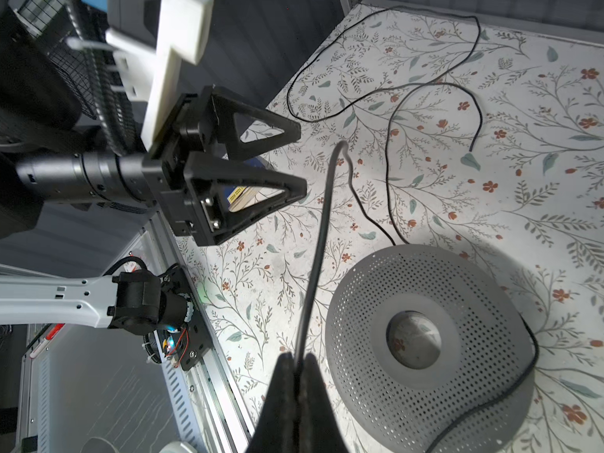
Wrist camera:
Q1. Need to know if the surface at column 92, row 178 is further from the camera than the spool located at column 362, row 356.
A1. No

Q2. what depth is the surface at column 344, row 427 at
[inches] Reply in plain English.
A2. The surface at column 344, row 427 lies at roughly 13.4 in from the camera.

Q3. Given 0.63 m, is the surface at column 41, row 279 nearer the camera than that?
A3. Yes

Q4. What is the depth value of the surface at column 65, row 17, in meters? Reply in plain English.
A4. The surface at column 65, row 17 lies at roughly 0.409 m from the camera.

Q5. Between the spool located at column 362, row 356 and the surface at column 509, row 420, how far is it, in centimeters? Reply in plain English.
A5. Between the surface at column 509, row 420 and the spool located at column 362, row 356, the distance is 13.1 cm.

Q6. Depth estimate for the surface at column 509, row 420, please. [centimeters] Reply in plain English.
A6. Seen from the camera, the surface at column 509, row 420 lies at a depth of 23.1 cm.

